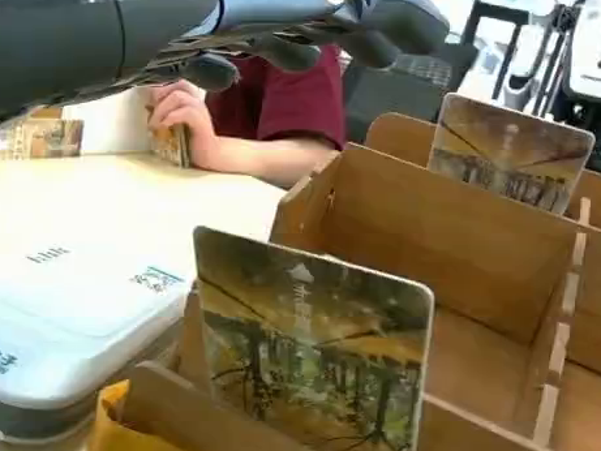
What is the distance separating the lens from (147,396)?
13.5 cm

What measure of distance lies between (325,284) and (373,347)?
0.02 metres

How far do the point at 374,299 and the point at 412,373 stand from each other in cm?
1.7

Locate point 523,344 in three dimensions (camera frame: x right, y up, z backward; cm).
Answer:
(8.0, -4.3, -20.3)

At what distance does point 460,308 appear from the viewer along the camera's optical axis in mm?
210

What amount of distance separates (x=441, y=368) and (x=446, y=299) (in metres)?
0.04

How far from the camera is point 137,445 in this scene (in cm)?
13.2

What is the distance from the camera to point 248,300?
0.390 ft

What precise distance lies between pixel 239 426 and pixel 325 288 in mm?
42

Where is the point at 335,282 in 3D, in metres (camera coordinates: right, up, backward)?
(0.007, -0.011, -0.107)

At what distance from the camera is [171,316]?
0.796 feet

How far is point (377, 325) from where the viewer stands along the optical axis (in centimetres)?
10.7

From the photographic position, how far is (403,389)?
0.366 ft

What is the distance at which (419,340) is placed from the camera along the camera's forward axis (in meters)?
0.10

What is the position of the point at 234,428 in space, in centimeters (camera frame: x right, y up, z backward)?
(-1.5, -4.5, -12.7)

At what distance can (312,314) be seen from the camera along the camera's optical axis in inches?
4.45
